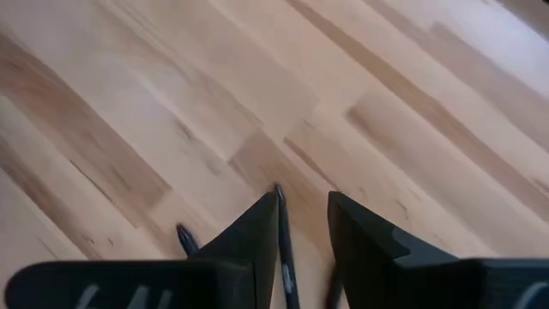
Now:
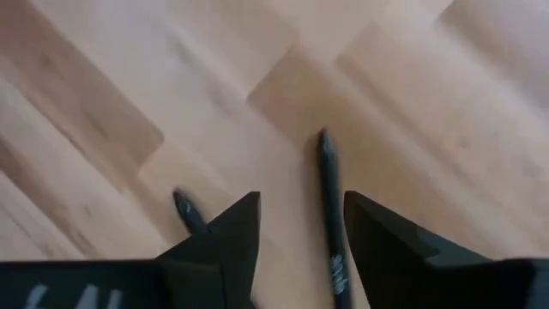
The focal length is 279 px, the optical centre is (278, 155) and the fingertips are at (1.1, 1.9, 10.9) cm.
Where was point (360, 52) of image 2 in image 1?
[299, 135]
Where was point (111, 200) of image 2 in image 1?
[128, 234]
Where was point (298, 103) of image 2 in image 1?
[261, 166]
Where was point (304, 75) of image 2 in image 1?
[265, 148]
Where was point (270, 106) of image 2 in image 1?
[243, 168]
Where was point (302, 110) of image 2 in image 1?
[263, 171]
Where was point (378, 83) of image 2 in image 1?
[311, 155]
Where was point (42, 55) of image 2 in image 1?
[85, 132]
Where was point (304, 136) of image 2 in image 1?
[263, 188]
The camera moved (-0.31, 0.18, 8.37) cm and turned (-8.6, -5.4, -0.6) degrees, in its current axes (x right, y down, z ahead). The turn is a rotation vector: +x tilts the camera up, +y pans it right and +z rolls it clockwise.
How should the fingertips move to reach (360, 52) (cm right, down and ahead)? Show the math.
Match in image 1: (299, 135)
Lens distortion: small
With the camera's turn undone = (299, 135) rotated by (8.6, 5.4, 0.6) degrees = (327, 92)
Parallax in y = 92 − 52 = 40 px
Pixels from centre = 92 − 155 = -63 px
Depth = (focal length × move down − pixels from centre × move ahead) ÷ parallax = (279 × 0.18 − (-63) × 8.37) ÷ 40 = (50.22 − (-527.31)) ÷ 40 = 577.53 ÷ 40 = 14.4 cm
Right of the camera = (x − centre x) × depth ÷ focal length = (360 − 278) × 14.4 ÷ 279 = 4.2 cm
Down from the camera = (y − centre y) × depth ÷ focal length = (52 − 155) × 14.4 ÷ 279 = -5.3 cm
From the fingertips = (right, down, depth) − fingertips = (4.2, -5.3, 14.4) − (1.1, 1.9, 10.9) = (3.1, -7.2, 3.5) cm
Between the fingers? no
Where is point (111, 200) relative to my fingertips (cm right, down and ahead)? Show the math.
Match in image 1: (128, 234)
Lens distortion: small
With the camera's turn undone = (128, 234) rotated by (8.6, 5.4, 0.6) degrees = (164, 187)
Parallax in x = 164 − 111 = 53 px
Pixels from centre = 164 − 278 = -114 px
Depth = (focal length × move right − pixels from centre × move ahead) ÷ parallax = (279 × (-0.31) − (-114) × 8.37) ÷ 53 = (-86.49 − (-954.18)) ÷ 53 = 867.69 ÷ 53 = 16.4 cm
Right of the camera = (x − centre x) × depth ÷ focal length = (111 − 278) × 16.4 ÷ 279 = -9.8 cm
Down from the camera = (y − centre y) × depth ÷ focal length = (200 − 155) × 16.4 ÷ 279 = 2.6 cm
From the fingertips = (right, down, depth) − fingertips = (-9.8, 2.6, 16.4) − (1.1, 1.9, 10.9) = (-10.9, 0.7, 5.5) cm
Between the fingers? no
